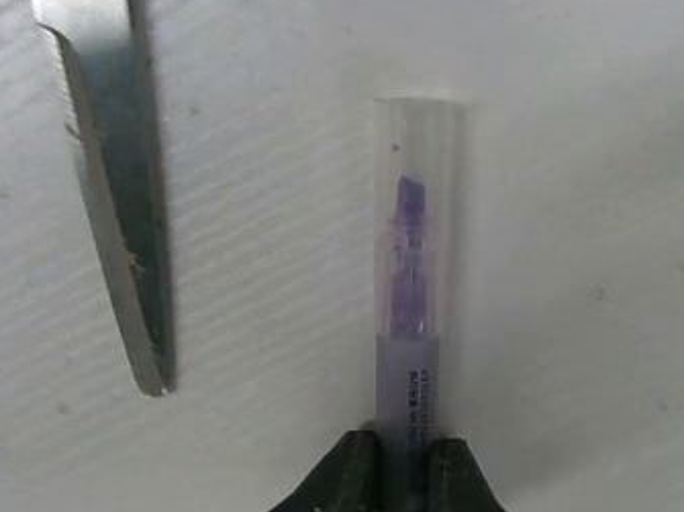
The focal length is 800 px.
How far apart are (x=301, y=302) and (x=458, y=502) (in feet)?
0.168

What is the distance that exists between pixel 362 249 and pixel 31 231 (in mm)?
56

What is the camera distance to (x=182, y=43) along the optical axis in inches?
5.25

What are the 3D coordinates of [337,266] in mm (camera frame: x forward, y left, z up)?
(139, 0, -2)

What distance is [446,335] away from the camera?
14.0 cm

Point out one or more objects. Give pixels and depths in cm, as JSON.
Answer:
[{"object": "scissors blade", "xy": [115, 125], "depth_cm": 13.4}, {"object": "thin purple marker", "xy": [409, 268], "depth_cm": 13.8}]

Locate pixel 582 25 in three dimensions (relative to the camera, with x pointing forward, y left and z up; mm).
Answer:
(128, -38, 36)

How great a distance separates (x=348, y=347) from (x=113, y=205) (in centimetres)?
4.6

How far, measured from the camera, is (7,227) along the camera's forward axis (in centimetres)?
14.2

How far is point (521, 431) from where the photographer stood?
144 mm

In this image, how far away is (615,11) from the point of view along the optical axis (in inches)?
5.02

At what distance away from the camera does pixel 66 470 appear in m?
0.151

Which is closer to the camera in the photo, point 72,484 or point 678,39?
point 678,39

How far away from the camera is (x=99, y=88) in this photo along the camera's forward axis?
133mm

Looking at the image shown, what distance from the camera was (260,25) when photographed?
132 millimetres

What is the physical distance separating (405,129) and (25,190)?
0.064m
